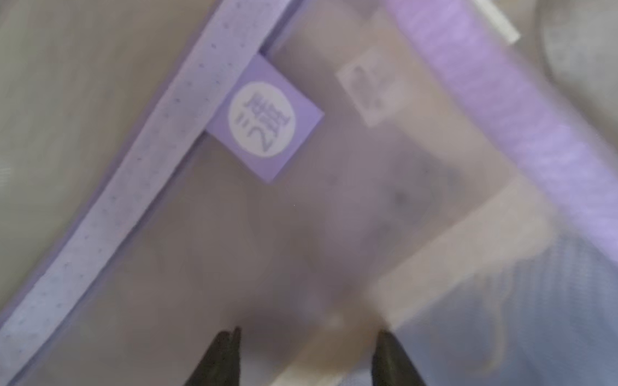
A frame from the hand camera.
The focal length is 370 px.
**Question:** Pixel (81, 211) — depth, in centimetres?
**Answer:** Seen from the camera, pixel (81, 211) lies at a depth of 9.4 centimetres.

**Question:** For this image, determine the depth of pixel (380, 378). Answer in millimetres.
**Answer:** Pixel (380, 378) is at a depth of 87 millimetres.

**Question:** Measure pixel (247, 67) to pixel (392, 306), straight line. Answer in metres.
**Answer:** A straight line from pixel (247, 67) to pixel (392, 306) would be 0.064 metres long.

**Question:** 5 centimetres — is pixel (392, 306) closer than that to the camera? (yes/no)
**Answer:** no

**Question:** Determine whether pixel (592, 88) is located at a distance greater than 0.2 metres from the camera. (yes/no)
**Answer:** no

